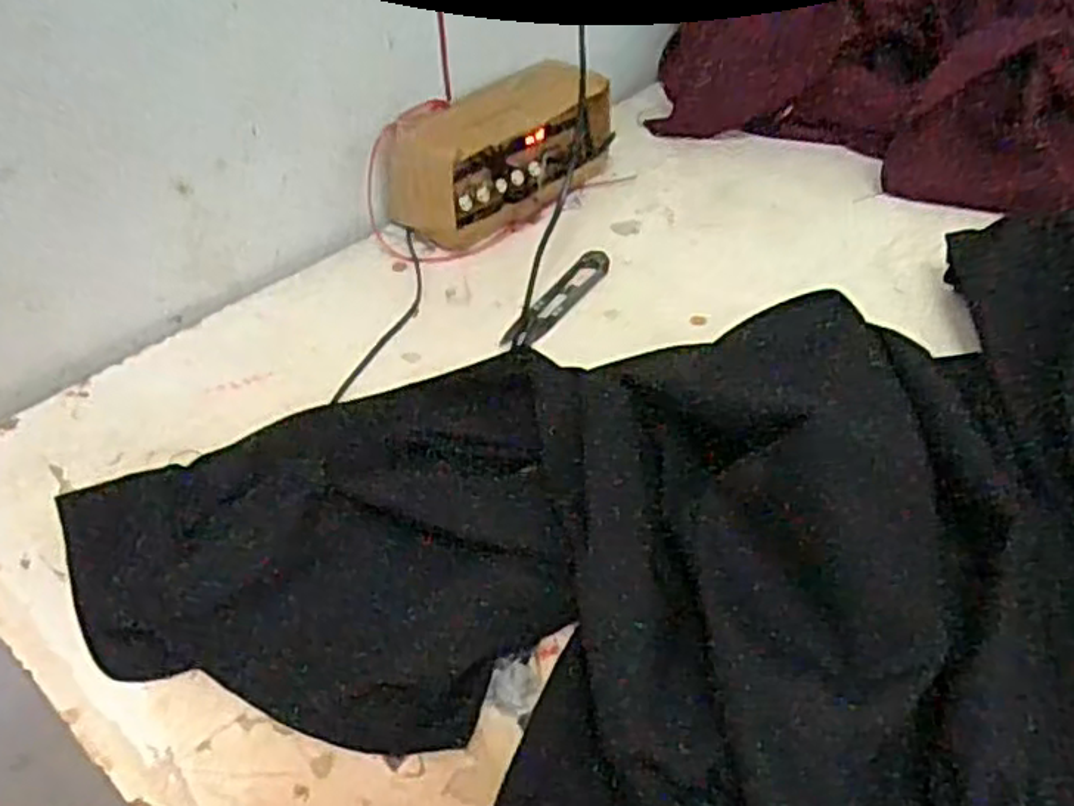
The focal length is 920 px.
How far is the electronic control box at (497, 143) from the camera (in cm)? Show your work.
Edges: (384, 205), (610, 107)
Actual size ≈ 19.2 cm
Size in the image = √((610 - 384)² + (205 - 107)²) = 246 px
Depth = focal length · actual size / size in the image = 920 · 19.2 / 246 = 71.8 cm
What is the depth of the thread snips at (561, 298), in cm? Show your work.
Edges: (509, 347), (606, 253)
Actual size ≈ 9.2 cm
Size in the image = √((606 - 509)² + (347 - 253)²) = 135 px
Depth = focal length · actual size / size in the image = 920 · 9.2 / 135 = 62.7 cm
